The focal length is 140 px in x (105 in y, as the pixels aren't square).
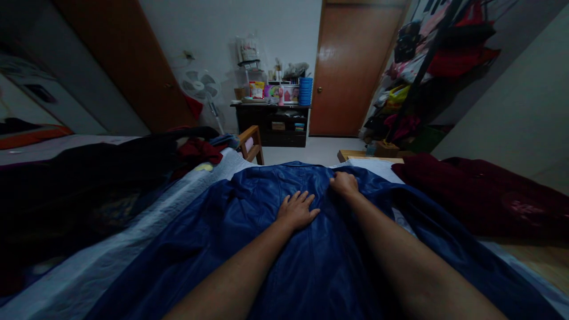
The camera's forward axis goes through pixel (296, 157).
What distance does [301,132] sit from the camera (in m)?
1.78

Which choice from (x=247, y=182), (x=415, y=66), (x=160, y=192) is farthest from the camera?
(x=415, y=66)

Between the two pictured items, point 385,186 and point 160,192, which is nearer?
point 160,192

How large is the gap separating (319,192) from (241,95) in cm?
174.7

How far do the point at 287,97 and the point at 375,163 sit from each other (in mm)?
1528

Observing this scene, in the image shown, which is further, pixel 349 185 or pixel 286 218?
pixel 349 185

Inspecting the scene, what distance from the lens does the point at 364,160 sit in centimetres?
64.6

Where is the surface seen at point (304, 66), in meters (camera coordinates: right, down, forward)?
(0.089, -1.351, 1.541)

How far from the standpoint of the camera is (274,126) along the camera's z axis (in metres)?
1.74

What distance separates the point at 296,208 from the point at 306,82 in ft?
5.27

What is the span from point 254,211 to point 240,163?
0.32 meters

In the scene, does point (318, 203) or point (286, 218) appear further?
point (318, 203)

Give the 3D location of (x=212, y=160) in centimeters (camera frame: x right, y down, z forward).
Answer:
(-29.0, 1.3, 47.5)

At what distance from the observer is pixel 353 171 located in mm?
530

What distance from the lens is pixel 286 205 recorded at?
0.41 metres

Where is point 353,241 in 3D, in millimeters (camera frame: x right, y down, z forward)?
(138, 268, 333)

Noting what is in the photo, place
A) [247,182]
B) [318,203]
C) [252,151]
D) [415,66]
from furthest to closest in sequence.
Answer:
1. [415,66]
2. [252,151]
3. [247,182]
4. [318,203]

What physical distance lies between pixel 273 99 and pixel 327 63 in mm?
1010

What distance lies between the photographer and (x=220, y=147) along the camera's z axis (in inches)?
21.92

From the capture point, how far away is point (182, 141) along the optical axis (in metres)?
0.44

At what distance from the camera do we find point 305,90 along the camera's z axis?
145.7 cm

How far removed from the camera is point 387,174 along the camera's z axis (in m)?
0.54

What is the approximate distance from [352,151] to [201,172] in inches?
42.43
